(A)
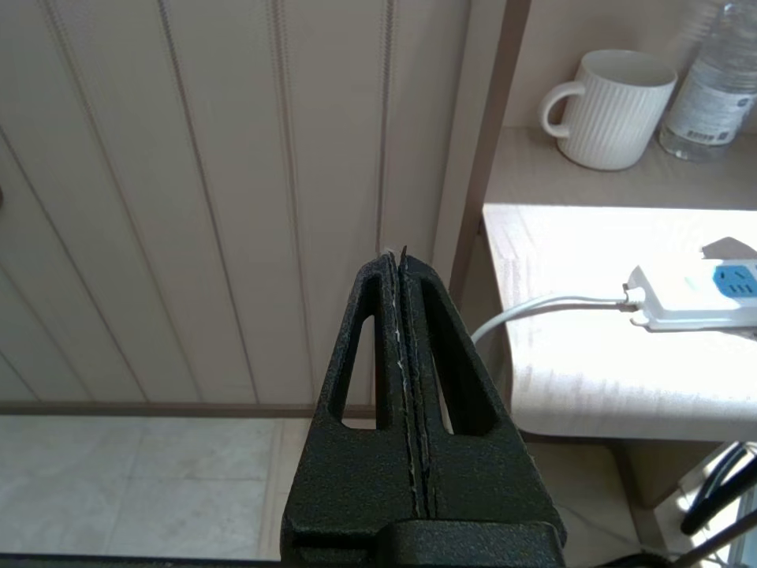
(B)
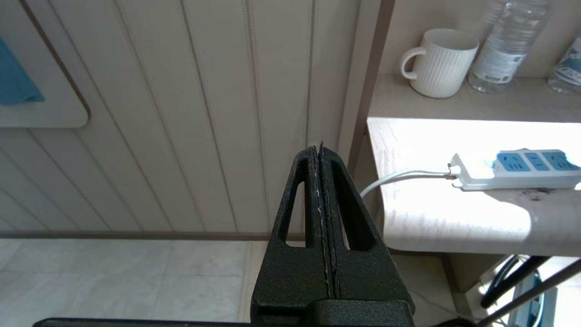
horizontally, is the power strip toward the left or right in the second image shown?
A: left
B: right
B

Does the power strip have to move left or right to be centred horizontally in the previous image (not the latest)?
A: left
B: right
A

